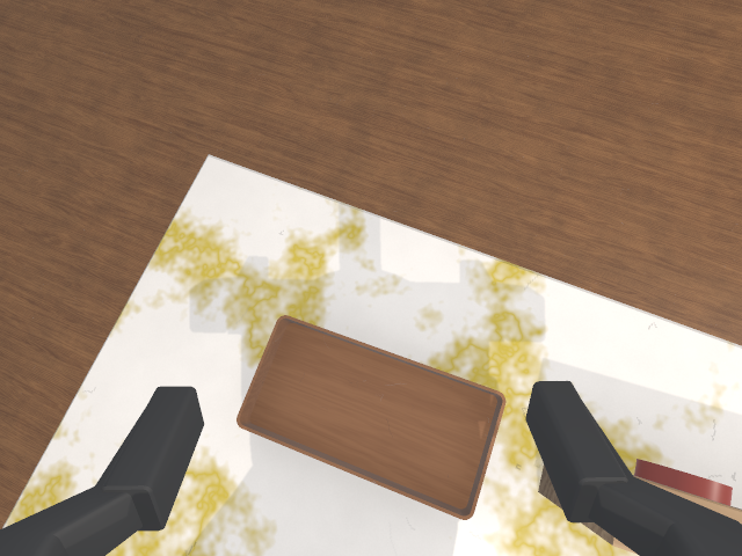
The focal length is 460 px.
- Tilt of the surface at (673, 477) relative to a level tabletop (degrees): 37
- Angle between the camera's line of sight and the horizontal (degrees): 74
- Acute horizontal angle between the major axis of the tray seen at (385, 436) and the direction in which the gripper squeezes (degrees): 21
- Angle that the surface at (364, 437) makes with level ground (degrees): 0
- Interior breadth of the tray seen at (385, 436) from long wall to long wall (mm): 55
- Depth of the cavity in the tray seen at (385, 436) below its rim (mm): 14
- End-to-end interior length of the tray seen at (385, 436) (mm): 114
